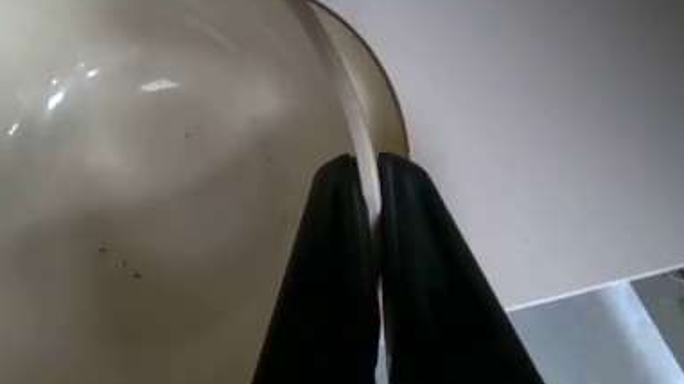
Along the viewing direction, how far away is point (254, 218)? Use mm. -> approximately 183mm
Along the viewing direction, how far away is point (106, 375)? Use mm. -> approximately 175mm
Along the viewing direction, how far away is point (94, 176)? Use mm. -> approximately 185mm
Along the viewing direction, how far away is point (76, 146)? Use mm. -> approximately 183mm
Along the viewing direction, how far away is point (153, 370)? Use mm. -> approximately 177mm
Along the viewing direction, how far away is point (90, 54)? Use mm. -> approximately 175mm
